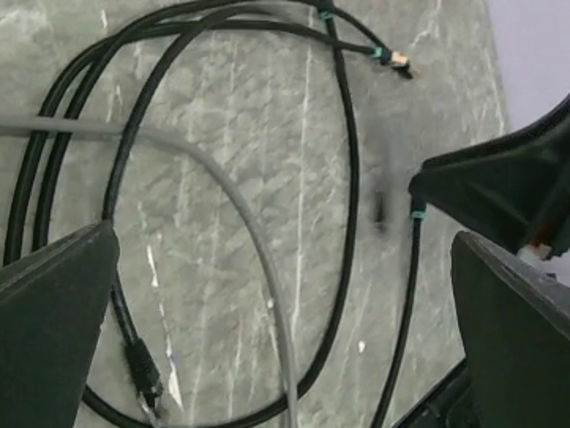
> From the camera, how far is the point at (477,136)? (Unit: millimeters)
690 millimeters
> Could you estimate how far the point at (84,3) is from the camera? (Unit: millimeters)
308 millimeters
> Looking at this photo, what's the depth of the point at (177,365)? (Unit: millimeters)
336 millimeters
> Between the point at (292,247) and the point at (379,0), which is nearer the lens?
The point at (292,247)
